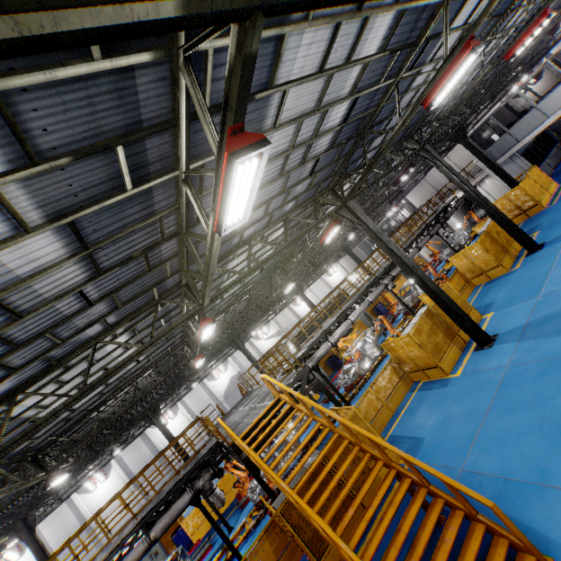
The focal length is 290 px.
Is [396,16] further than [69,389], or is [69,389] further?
[69,389]

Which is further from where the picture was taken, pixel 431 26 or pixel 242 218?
pixel 431 26

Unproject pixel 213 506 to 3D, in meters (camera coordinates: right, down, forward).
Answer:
(-3.57, 12.04, 15.26)

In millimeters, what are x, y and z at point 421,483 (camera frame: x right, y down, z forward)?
(3130, 4516, 6412)

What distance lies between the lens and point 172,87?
375 cm

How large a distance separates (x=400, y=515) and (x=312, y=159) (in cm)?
1052

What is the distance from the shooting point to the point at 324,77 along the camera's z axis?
609cm

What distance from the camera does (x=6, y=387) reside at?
651 cm

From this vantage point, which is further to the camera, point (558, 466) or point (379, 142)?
point (379, 142)

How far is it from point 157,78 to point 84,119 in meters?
1.01

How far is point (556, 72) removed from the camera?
86.3 feet

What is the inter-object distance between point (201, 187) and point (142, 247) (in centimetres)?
181

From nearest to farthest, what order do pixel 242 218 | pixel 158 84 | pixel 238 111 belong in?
pixel 238 111, pixel 158 84, pixel 242 218

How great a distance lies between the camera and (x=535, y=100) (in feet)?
92.9

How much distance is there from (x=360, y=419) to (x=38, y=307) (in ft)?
31.7

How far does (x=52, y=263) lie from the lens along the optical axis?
182 inches

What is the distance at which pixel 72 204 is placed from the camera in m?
4.04

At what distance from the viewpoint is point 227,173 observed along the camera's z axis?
11.4 feet

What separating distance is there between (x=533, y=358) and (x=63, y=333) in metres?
13.1

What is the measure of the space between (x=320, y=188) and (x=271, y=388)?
27.5ft

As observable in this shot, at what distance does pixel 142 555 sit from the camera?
10572 millimetres

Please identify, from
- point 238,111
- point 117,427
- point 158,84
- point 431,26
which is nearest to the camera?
point 238,111

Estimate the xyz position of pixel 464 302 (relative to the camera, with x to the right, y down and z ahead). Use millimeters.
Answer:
(8736, 1051, 13735)
